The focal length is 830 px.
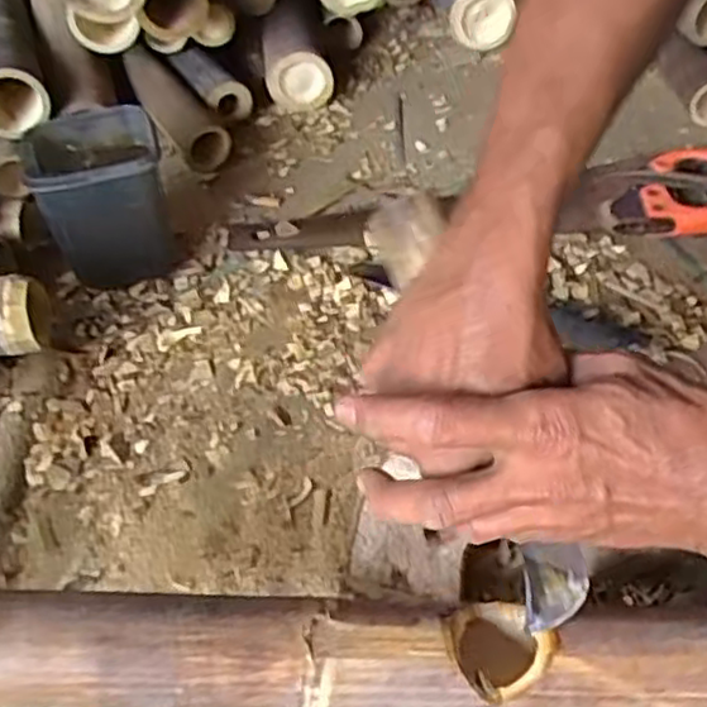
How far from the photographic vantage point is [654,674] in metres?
0.43

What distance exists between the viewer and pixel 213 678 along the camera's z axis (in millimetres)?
421

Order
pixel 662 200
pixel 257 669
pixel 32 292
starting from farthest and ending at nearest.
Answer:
pixel 662 200 → pixel 32 292 → pixel 257 669

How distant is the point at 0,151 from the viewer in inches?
33.08

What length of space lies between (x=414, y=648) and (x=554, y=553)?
88 millimetres

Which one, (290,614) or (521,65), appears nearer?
(521,65)

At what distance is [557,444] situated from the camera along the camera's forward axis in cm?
34.7

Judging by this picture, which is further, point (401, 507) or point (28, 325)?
point (28, 325)

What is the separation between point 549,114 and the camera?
0.36 metres

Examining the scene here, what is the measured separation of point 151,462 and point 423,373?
1.045 feet

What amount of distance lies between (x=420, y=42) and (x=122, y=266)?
0.51m

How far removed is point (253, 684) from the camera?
1.386 ft

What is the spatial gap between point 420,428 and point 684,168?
0.59m

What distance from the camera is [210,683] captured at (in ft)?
1.38

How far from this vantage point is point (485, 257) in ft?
1.18

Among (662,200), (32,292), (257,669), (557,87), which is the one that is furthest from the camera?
(662,200)

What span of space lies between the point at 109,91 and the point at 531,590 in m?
0.68

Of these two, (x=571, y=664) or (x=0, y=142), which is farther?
(x=0, y=142)

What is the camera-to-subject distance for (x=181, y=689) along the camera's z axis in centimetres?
42.2

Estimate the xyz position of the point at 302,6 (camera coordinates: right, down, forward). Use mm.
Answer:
(-57, -395, 947)

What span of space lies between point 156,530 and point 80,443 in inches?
4.07

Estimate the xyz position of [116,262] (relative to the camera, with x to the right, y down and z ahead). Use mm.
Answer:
(-209, -81, 749)

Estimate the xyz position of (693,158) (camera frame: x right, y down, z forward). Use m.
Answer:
(0.341, -0.195, 0.817)
